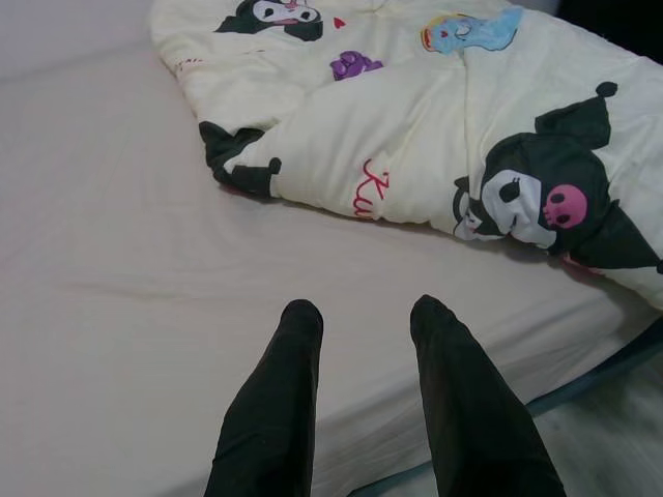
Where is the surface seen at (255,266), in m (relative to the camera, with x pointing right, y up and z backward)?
(-0.089, -0.020, -0.453)

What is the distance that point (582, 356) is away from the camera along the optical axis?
1.538 ft

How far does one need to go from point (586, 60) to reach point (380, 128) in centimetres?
21.5

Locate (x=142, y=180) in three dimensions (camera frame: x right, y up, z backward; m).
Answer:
(-0.260, 0.090, -0.557)

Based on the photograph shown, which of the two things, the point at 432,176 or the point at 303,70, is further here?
the point at 303,70

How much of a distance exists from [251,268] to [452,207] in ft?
0.711

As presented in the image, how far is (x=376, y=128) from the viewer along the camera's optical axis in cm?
44.6

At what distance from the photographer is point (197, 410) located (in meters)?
0.366

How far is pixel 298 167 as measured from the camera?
0.458 metres

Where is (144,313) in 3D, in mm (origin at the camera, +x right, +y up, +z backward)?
(-198, -66, -429)

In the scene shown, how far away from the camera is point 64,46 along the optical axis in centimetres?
79.9

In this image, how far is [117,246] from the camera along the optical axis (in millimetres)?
489

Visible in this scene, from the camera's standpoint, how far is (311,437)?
7.5cm

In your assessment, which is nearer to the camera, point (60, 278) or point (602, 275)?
point (602, 275)

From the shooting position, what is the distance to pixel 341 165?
17.76 inches

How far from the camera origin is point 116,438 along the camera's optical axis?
355mm

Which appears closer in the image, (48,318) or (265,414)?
(265,414)

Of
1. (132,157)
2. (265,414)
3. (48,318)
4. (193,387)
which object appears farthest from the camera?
(132,157)

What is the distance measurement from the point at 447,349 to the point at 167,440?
34.7 cm

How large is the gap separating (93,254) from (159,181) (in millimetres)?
124

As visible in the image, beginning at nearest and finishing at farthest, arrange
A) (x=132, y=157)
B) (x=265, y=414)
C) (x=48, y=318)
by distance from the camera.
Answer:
(x=265, y=414), (x=48, y=318), (x=132, y=157)

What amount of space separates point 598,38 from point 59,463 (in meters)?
0.646

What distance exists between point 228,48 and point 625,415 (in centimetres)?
94.4
